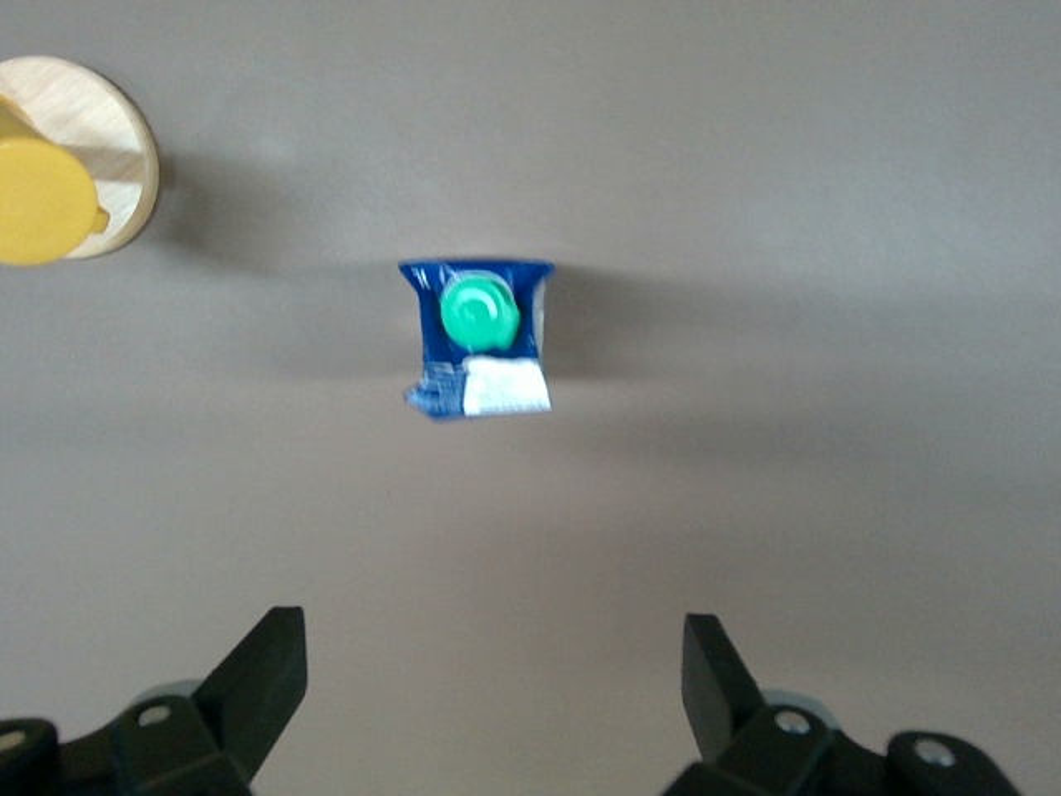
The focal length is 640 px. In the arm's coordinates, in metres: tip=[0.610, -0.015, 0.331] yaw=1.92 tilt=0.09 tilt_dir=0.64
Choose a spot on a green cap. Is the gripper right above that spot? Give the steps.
Green cap: pixel (481, 314)
Going straight down, the gripper lands at: (510, 408)
Gap right in the image ≈ -0.008 m
Gap up in the image ≈ 0.080 m
Image right, in the arm's axes = (cos(yaw), sin(yaw)) = (cos(1.92), sin(1.92)) = (-0.342, 0.940)
Image up, in the arm's axes = (-sin(yaw), cos(yaw)) = (-0.940, -0.342)
Move = gap right · image right + gap up · image up = -0.008 · (-0.342, 0.940) + 0.080 · (-0.940, -0.342) = (-0.072, -0.035) m
Goal = tip + move = (0.610, -0.015) + (-0.072, -0.035) = (0.538, -0.050) m
Length of the move = √((-0.072)² + (-0.035)²) = 0.080 m
Lined up (within 0.02 m)? 0.080 ≥ 0.02, so no
